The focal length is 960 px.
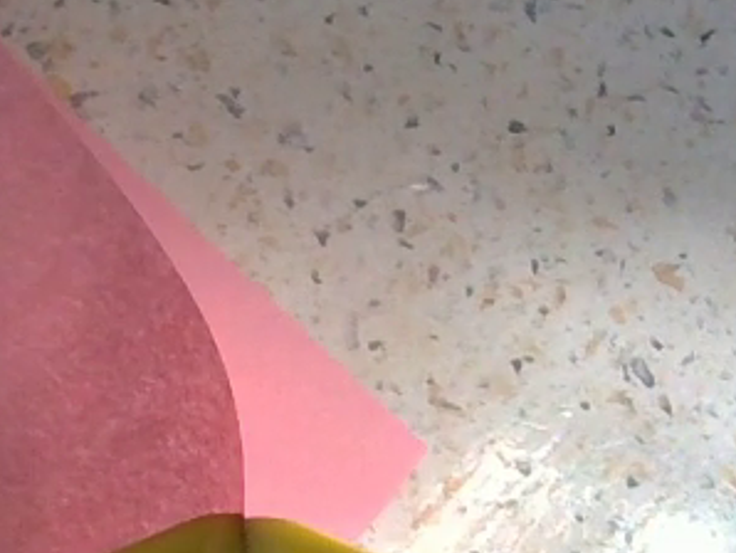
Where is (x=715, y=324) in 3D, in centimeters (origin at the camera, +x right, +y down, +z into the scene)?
(5.6, 0.8, 16.7)

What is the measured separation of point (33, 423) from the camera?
0.127 meters

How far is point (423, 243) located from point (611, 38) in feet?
0.166

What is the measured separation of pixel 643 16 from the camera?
6.70 inches

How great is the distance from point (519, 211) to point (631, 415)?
0.036 metres

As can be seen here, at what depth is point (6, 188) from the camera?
130 millimetres

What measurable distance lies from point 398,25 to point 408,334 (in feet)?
0.161

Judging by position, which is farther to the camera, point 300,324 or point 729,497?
point 729,497

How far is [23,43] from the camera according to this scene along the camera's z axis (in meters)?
0.134

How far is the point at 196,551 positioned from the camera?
8.3cm

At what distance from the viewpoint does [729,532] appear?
163mm

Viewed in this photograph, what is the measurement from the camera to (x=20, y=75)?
13.3 centimetres

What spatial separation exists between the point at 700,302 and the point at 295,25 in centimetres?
8.0

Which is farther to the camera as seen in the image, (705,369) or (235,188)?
(705,369)

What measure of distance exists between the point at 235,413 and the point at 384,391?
0.023m

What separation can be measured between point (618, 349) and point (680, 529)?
29mm

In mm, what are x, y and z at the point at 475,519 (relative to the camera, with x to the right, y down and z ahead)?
(15, 36, 149)

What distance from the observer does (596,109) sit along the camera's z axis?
0.540ft

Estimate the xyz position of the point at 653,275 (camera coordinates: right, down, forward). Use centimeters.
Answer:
(4.6, -0.1, 16.4)

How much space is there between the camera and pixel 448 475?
0.148m

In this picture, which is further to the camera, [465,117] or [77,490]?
[465,117]
